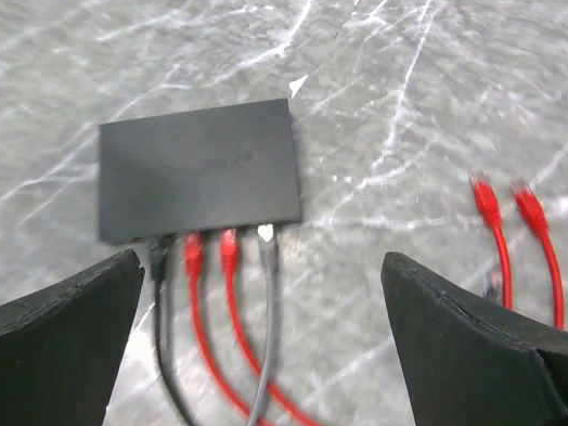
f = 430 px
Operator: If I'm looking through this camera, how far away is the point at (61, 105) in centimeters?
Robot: about 38.6 cm
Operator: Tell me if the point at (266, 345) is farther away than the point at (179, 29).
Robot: no
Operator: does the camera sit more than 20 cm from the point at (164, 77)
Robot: yes
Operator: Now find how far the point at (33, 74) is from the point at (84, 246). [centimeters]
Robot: about 18.1 cm
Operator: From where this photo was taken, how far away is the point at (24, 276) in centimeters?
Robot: about 35.1 cm
